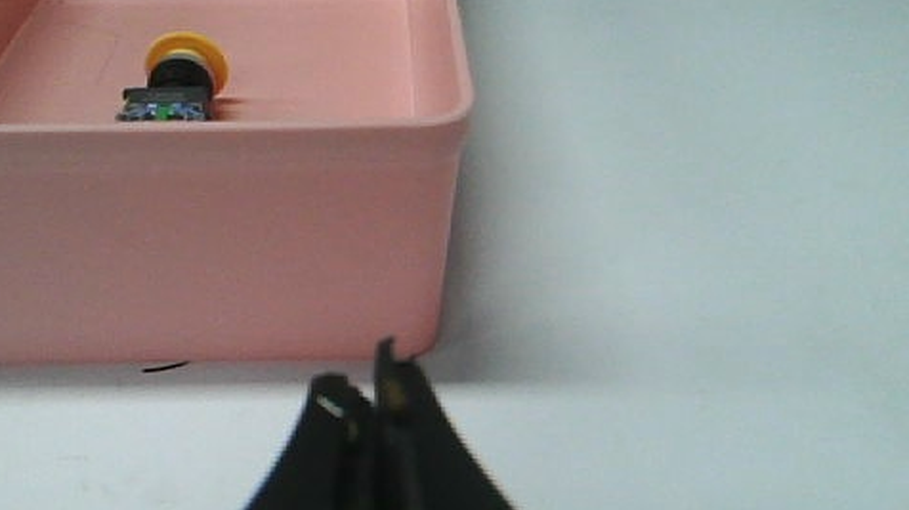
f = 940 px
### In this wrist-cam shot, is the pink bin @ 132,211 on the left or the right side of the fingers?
Left

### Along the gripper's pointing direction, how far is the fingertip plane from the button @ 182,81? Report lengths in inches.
12.3 inches

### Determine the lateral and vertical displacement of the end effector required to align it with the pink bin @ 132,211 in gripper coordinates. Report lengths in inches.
Left 2.7 inches and down 1.3 inches

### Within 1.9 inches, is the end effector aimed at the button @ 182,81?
No

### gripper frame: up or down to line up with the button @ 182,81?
Down

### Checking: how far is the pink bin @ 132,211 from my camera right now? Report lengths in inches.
10.9 inches

